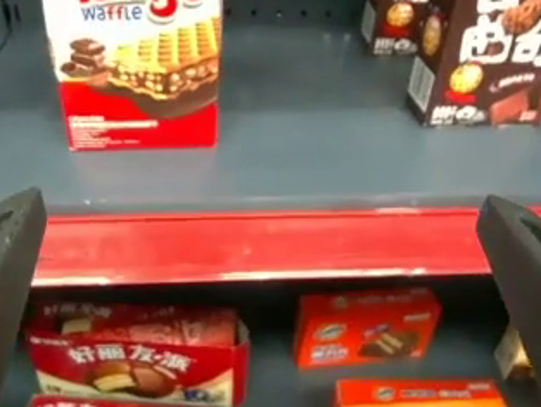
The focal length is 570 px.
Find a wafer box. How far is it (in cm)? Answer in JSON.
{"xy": [128, 28], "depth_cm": 32.0}
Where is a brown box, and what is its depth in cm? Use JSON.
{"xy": [495, 11], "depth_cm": 35.9}
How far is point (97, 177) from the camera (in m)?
0.34
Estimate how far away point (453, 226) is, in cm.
34.2
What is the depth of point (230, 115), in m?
0.41
